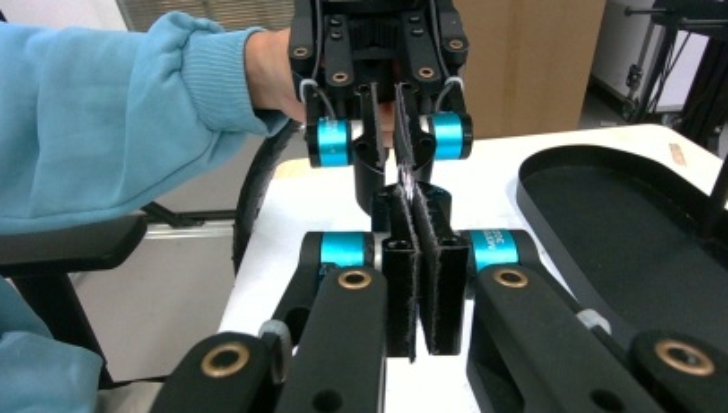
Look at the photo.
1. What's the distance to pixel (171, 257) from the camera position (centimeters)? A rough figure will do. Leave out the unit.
156
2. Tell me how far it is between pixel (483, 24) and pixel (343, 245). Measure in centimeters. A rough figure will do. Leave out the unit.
175
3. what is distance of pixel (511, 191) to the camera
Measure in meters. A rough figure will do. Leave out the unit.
0.45
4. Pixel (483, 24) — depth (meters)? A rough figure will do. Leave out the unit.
1.59
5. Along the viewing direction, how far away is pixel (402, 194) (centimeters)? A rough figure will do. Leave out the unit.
10
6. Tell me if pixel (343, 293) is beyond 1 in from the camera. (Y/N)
Y
